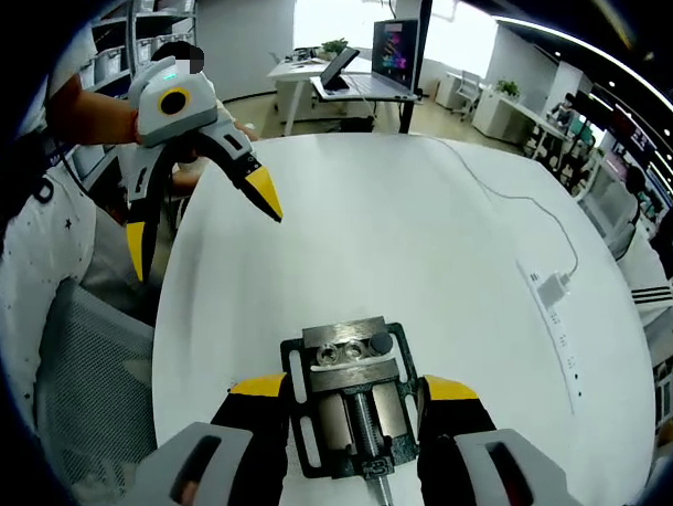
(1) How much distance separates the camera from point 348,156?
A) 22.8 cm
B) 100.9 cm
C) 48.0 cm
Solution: C)
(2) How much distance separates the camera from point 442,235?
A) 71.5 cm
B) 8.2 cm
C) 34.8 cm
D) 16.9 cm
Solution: C)
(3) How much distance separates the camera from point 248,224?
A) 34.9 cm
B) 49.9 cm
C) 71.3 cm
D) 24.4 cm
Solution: A)
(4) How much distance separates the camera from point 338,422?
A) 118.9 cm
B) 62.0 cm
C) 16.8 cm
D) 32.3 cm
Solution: C)
